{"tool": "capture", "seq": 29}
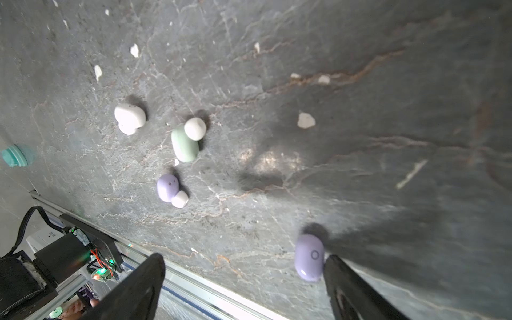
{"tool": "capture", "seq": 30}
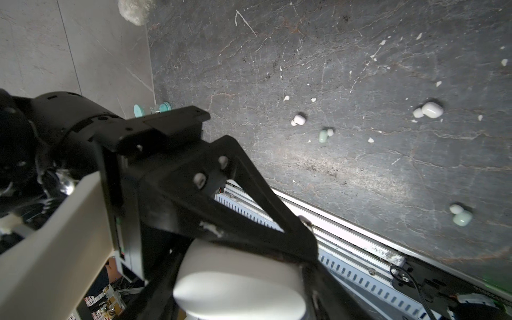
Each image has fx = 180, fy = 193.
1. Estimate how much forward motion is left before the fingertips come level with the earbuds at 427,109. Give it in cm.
approx. 17.5 cm
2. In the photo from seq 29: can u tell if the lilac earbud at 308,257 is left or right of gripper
right
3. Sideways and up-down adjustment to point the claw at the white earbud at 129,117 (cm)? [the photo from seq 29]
7.8 cm to the left, 5.7 cm up
